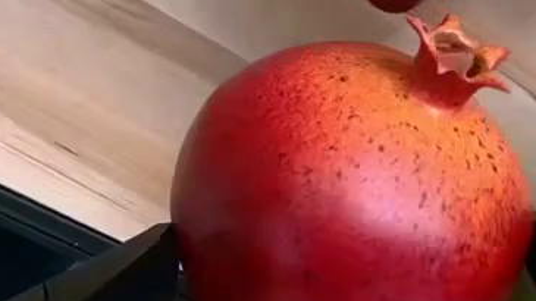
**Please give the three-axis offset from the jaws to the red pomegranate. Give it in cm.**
0.3 cm to the left, 1.9 cm up and 2.5 cm back.

